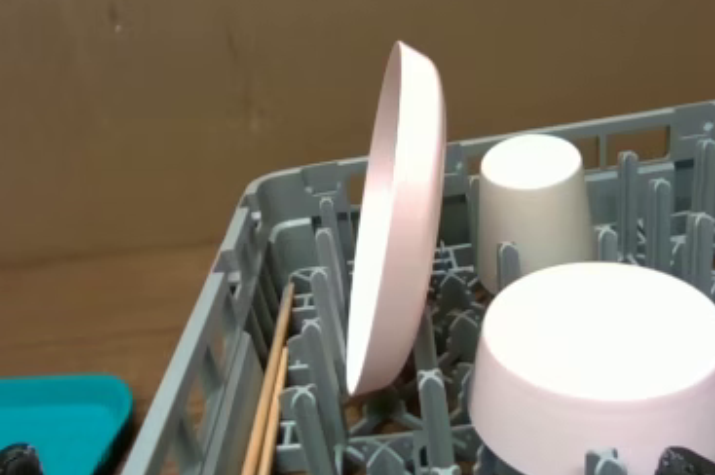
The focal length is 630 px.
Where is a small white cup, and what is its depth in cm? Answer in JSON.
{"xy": [534, 195], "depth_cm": 35.0}
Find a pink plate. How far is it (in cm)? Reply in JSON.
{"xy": [400, 211], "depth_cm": 25.3}
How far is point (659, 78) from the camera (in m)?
0.55
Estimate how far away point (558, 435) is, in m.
0.24
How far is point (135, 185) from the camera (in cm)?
63.8
